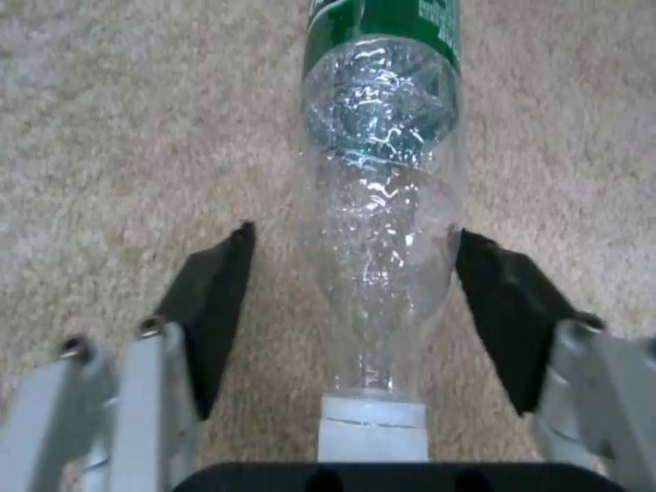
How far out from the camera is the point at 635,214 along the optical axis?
17.8cm

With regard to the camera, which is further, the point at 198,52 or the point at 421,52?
the point at 198,52

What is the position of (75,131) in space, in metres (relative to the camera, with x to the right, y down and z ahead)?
(-0.109, -0.037, 0.142)

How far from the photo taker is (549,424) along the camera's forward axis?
80 millimetres

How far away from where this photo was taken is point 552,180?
175 millimetres

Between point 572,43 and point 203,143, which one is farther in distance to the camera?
point 572,43

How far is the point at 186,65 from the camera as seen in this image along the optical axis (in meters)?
0.16

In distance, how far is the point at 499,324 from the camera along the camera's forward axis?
9.8 cm

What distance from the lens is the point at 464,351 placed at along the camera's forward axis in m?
0.14

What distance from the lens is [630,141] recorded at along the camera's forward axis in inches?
7.59

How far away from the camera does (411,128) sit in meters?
0.10

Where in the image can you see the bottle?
(383, 206)

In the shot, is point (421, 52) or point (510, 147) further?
point (510, 147)

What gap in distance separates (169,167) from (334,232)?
0.09m

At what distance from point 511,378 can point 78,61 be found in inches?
7.80

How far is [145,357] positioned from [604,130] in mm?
242

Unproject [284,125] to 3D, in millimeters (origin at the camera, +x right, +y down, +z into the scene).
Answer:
(-21, -44, 159)

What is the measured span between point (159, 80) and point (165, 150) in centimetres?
2.9
